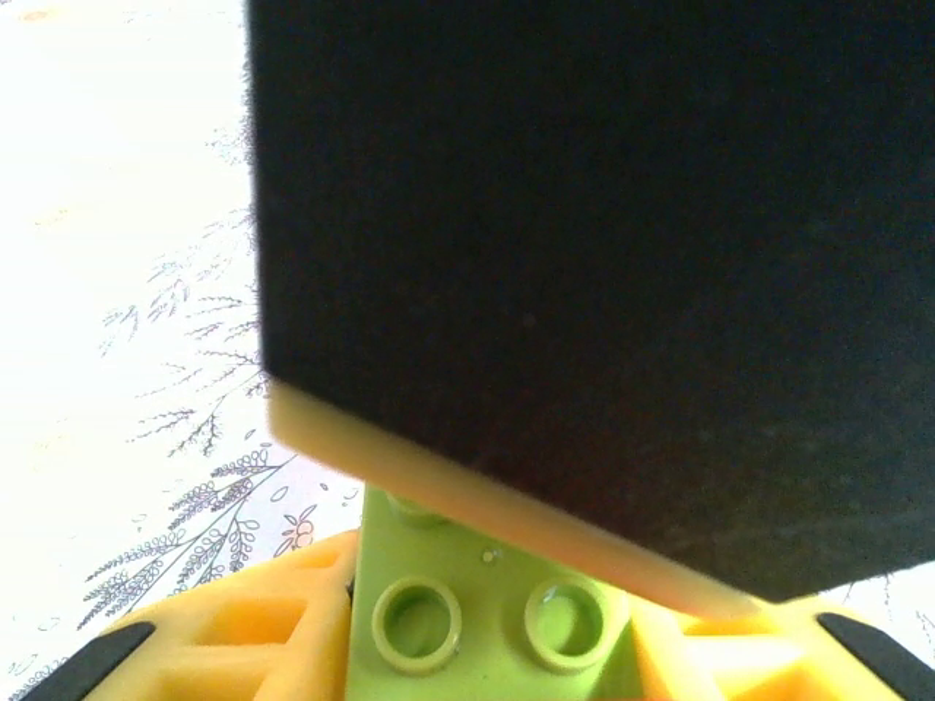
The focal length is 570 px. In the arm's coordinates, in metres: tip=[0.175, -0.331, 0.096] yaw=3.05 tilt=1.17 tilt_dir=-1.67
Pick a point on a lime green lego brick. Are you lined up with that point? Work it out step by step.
Lime green lego brick: at (482, 615)
Where the gripper would land if lowered vertically: (481, 671)
Gap right in the image ≈ -0.001 m
Gap up in the image ≈ -0.014 m (as if seen from straight overhead; perspective puts the point's pixel above the landing spot)
Image right, in the arm's axes = (cos(yaw), sin(yaw)) = (cos(3.05), sin(3.05)) = (-0.996, 0.091)
Image up, in the arm's axes = (-sin(yaw), cos(yaw)) = (-0.091, -0.996)
Move = gap right × image right + gap up × image up = -0.001 × (-0.996, 0.091) + (-0.014) × (-0.091, -0.996) = (0.002, 0.014) m
Target = tip + move = (0.175, -0.331) + (0.002, 0.014) = (0.177, -0.317) m
Distance to move = √(0.002² + 0.014²) = 0.014 m
Lined up (within 0.02 m)? 0.014 < 0.02, so yes
